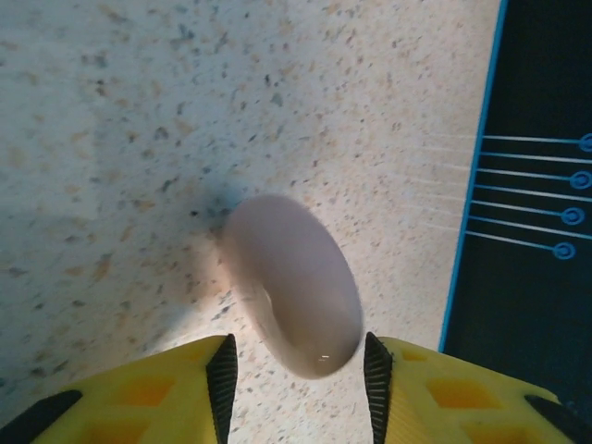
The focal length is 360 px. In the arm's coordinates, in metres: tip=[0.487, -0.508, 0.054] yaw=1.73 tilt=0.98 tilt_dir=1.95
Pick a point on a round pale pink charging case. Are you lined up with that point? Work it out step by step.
Round pale pink charging case: pixel (292, 273)
Where the gripper would land if lowered vertically: (300, 353)
Error right in the picture ≈ 0.004 m
Error up in the picture ≈ 0.020 m
Picture right, in the arm's axes = (cos(yaw), sin(yaw)) = (cos(1.73), sin(1.73)) = (-0.159, 0.987)
Picture up, in the arm's axes = (-sin(yaw), cos(yaw)) = (-0.987, -0.159)
Move = error right × picture right + error up × picture up = 0.004 × (-0.159, 0.987) + 0.020 × (-0.987, -0.159) = (-0.020, 0.001) m
Target = tip + move = (0.487, -0.508) + (-0.020, 0.001) = (0.467, -0.507) m
Distance to move = √((-0.020)² + 0.001²) = 0.02002 m
Lined up (within 0.02 m)? 0.02002 ≥ 0.02, so no
